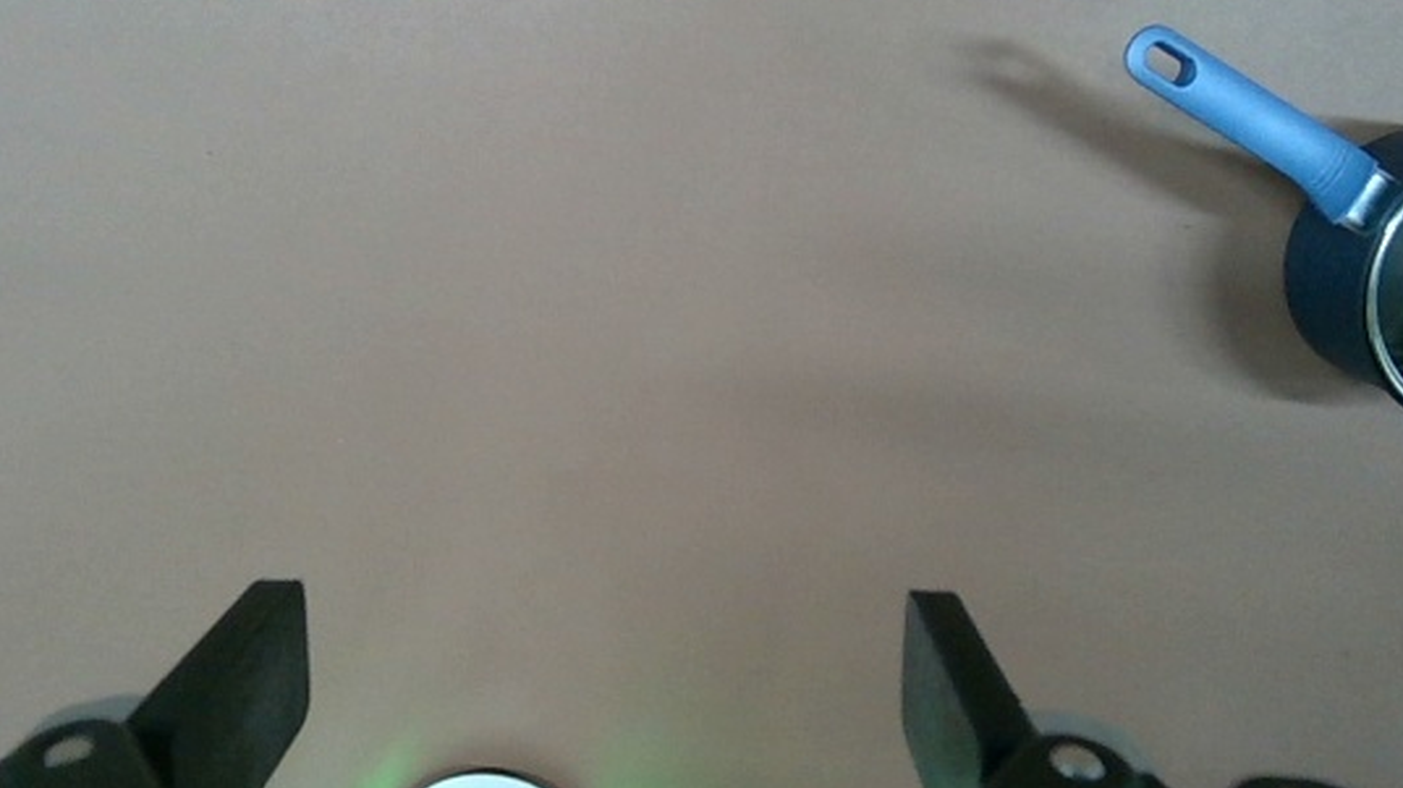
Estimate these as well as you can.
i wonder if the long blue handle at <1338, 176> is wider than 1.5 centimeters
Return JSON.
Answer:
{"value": true}
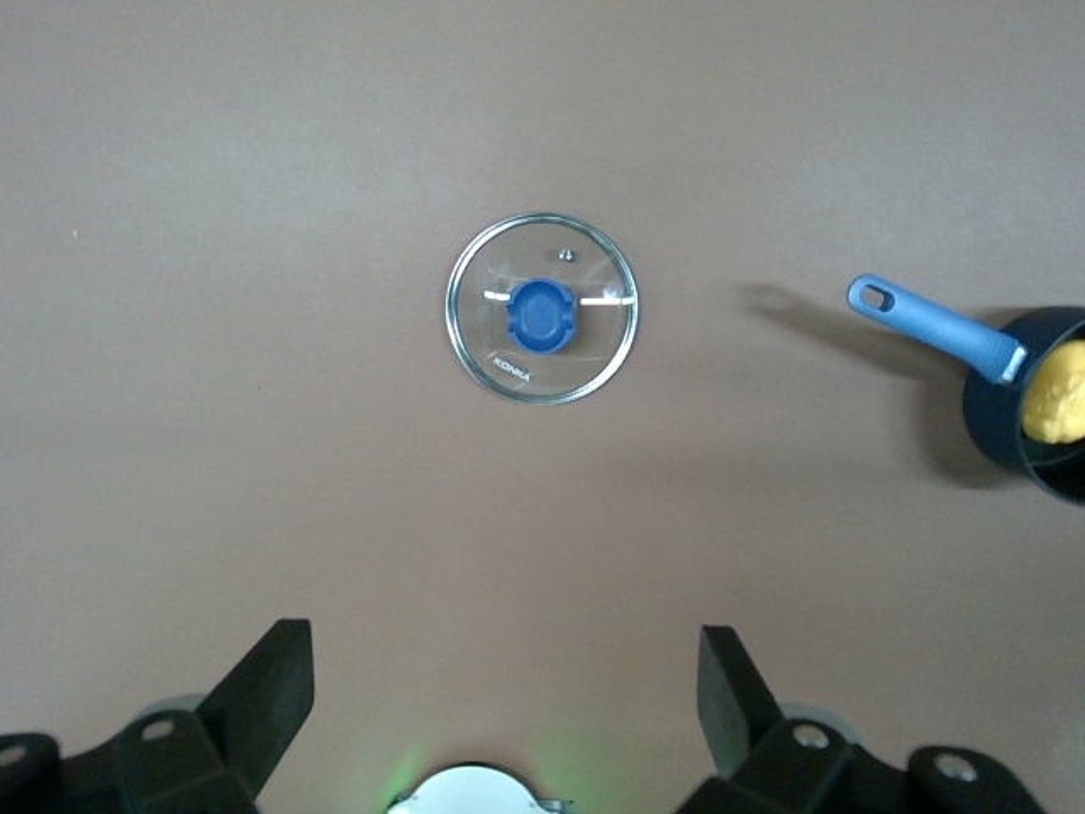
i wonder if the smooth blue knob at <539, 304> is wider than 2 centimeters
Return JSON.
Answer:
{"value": true}
